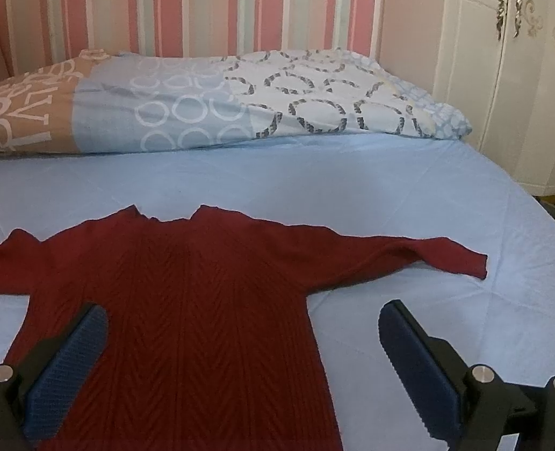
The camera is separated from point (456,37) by 1.12 m.
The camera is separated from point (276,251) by 0.54 m.
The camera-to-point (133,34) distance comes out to 1.42 m.
